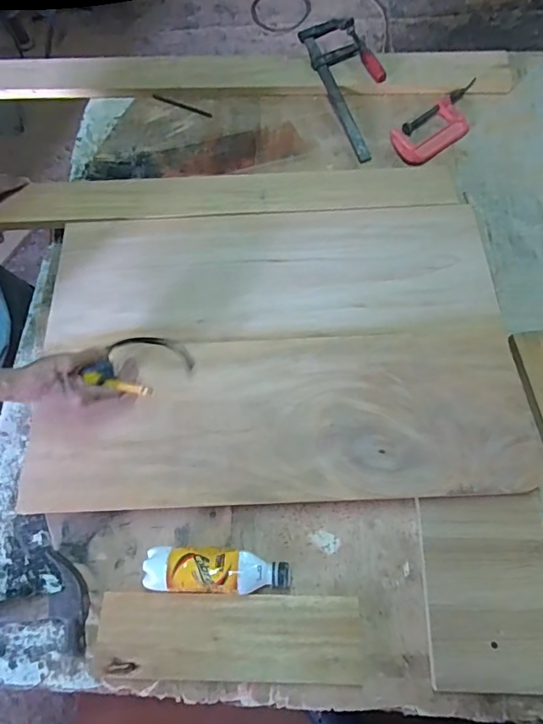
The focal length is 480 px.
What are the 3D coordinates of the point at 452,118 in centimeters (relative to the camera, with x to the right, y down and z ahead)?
(37.9, -51.0, 100.2)

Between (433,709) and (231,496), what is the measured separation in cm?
36.5

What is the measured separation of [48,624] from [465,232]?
0.888 m

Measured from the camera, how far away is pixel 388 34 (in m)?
2.389

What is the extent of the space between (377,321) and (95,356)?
1.426 feet

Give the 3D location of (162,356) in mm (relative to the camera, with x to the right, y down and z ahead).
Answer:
(-164, -8, 722)

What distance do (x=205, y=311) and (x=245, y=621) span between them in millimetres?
456

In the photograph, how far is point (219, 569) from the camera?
24.54 inches

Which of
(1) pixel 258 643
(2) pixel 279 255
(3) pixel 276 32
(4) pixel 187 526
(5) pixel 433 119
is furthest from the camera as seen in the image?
(3) pixel 276 32

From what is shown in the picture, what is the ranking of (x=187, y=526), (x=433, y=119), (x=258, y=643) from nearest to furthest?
(x=258, y=643), (x=187, y=526), (x=433, y=119)

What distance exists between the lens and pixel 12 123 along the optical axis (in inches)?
84.15

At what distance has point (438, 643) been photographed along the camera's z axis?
2.033ft

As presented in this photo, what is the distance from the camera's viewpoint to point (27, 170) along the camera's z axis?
87.22 inches

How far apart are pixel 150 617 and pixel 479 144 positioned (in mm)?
1029

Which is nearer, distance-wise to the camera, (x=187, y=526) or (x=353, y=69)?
(x=187, y=526)

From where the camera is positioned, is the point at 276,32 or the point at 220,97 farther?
the point at 276,32

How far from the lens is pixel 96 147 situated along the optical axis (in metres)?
1.020

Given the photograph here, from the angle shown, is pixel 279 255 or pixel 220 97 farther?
pixel 220 97

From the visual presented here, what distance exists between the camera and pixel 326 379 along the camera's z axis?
732mm

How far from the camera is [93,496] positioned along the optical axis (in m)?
0.668

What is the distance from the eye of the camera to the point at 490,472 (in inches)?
26.36

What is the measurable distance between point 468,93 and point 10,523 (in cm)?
122.2

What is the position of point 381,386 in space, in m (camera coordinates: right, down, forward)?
(0.167, 0.038, 0.729)
